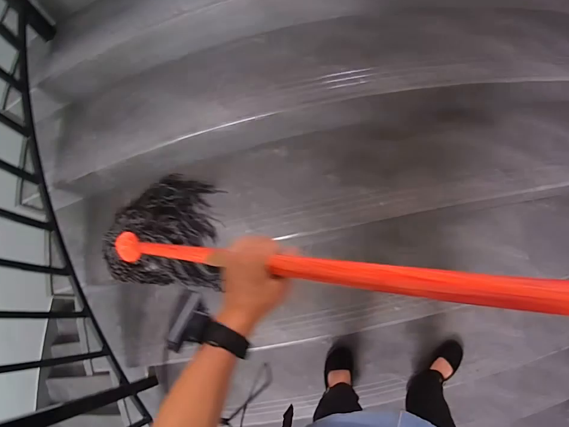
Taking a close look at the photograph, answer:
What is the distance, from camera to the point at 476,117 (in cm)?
83.2

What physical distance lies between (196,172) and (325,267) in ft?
2.421

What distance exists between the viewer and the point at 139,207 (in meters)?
0.979

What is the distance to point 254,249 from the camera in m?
0.440

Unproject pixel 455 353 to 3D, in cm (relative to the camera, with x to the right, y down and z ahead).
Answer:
(52.1, 43.9, 99.4)

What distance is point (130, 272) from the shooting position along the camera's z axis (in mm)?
944

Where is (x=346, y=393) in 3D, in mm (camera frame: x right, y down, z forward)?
(162, 522, 969)

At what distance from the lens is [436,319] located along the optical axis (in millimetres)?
1007

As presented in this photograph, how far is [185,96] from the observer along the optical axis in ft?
3.020

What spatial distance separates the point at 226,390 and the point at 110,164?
2.664 ft

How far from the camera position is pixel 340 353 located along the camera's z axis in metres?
1.099

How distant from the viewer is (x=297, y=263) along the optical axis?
379 mm

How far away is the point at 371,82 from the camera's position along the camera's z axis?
853 millimetres

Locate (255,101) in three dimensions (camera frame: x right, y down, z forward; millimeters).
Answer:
(-84, -283, 908)

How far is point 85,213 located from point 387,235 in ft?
2.946
